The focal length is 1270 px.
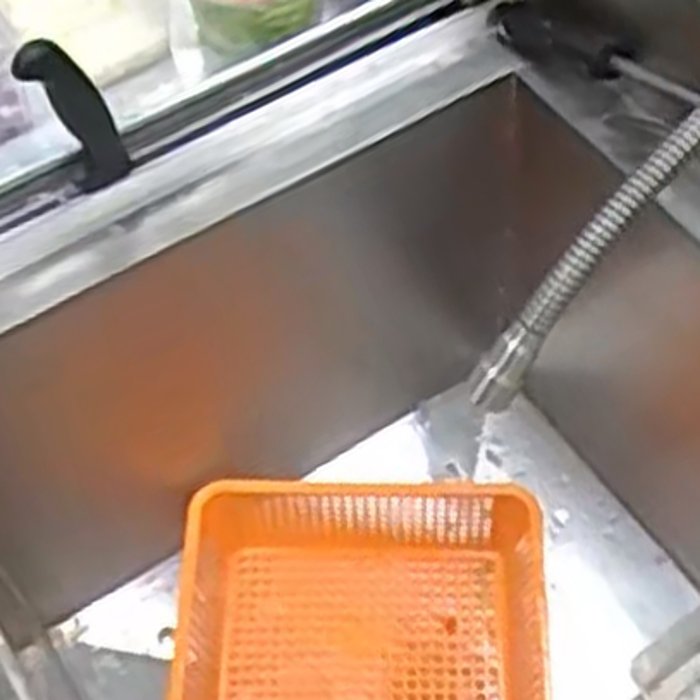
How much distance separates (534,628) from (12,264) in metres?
0.532

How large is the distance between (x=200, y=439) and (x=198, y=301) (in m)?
0.186

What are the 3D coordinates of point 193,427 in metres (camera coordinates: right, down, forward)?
(-0.132, 0.065, 1.080)

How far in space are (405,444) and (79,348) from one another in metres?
0.421

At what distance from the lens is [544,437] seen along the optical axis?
3.965 feet

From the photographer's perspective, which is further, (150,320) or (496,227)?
(496,227)

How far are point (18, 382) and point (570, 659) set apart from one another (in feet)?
1.703

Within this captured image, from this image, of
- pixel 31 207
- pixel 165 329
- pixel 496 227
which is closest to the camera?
pixel 31 207

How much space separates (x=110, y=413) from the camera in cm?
99.3

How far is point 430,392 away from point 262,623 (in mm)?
282

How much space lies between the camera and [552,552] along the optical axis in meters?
1.135

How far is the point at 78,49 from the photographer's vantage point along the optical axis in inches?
36.07

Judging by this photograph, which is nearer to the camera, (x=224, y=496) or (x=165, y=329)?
(x=165, y=329)

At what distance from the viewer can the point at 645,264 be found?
1.183 meters

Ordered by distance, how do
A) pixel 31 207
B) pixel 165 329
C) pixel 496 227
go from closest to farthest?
pixel 31 207 < pixel 165 329 < pixel 496 227

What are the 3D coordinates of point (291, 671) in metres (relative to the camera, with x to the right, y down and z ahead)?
(-0.050, 0.277, 1.099)

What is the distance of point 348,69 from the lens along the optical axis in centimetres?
94.1

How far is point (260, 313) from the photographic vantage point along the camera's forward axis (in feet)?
3.306

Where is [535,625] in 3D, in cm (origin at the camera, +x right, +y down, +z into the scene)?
(15.9, 23.6, 108.5)

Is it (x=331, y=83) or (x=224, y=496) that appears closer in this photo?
(x=331, y=83)

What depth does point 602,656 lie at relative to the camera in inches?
42.28

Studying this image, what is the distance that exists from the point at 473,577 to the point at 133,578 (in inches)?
12.10

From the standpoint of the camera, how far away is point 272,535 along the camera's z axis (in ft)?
3.661
